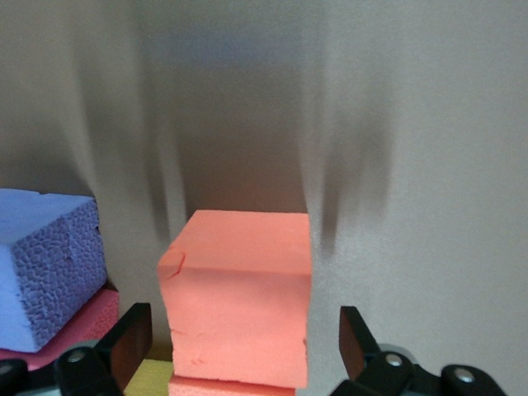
up or down, gripper frame, gripper line to the pink block at <235, 271>, how far
Report lengths in cm. Number only. Use signs: + is up.
4.0
What's the range from the camera to the pink block at <235, 271> in cm? Number only.
12.0
